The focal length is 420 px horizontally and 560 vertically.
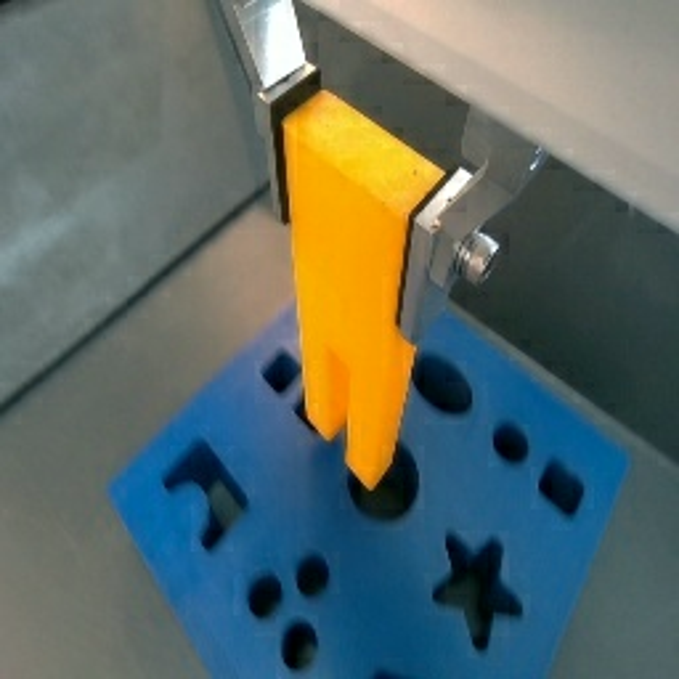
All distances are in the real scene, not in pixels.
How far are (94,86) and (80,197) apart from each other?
3.32 inches

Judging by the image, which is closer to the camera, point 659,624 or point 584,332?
point 659,624

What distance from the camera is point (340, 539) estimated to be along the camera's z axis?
228 millimetres

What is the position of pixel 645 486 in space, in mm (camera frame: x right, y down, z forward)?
(221, 78, 289)

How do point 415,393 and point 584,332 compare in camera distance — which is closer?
point 415,393

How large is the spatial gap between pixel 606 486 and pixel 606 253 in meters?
0.12

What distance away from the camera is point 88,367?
1.148ft

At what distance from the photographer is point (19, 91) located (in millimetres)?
357

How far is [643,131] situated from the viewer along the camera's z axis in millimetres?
60

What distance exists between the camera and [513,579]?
216mm

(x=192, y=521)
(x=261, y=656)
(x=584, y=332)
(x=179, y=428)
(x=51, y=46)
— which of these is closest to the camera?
(x=261, y=656)

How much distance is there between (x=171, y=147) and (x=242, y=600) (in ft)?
1.12

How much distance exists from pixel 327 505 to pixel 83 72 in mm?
375

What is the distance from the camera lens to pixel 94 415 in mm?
328

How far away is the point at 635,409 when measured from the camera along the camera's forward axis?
30.1 cm

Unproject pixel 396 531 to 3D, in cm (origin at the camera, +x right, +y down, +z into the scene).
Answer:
(3.6, 8.0, 22.9)

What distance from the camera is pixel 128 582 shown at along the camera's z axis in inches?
10.54

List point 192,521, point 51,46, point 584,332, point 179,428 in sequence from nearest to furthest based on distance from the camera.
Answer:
1. point 192,521
2. point 179,428
3. point 584,332
4. point 51,46

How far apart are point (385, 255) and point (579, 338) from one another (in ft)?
0.84

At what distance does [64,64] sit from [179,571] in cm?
36.1

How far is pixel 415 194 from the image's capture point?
111mm

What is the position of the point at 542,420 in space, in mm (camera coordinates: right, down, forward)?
(133, 38, 260)
